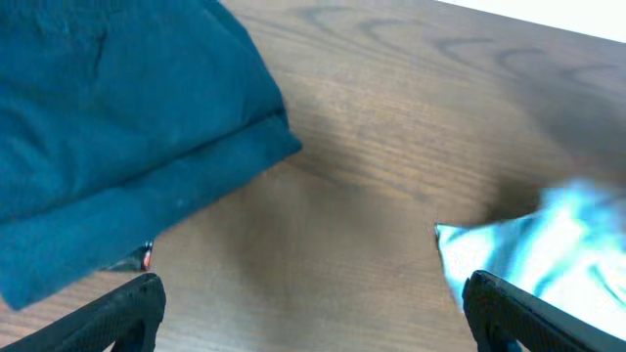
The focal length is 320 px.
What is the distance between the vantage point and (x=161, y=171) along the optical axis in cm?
24.3

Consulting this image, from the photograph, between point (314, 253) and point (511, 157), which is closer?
point (314, 253)

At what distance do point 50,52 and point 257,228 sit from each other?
0.205m

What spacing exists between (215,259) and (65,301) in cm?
12.2

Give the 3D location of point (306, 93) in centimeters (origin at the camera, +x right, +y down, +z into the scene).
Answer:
(-1.1, -10.0, 38.3)

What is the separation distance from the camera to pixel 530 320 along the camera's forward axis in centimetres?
6.8

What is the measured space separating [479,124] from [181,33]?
0.355m

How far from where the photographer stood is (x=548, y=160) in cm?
39.6

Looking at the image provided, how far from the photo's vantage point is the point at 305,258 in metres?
0.303

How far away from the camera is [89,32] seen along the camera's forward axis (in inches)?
9.36

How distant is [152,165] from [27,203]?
2.88 inches

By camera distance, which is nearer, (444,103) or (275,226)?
(275,226)

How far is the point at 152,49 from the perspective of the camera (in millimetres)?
247

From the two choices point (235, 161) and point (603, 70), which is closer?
point (235, 161)

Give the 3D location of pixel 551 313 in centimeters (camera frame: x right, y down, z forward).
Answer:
(5.2, 3.0, 6.9)

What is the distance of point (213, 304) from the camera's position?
0.902 ft

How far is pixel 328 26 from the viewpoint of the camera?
0.435 metres

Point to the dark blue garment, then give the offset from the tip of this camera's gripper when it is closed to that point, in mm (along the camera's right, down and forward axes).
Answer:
(116, 147), offset (-129, -53, 110)
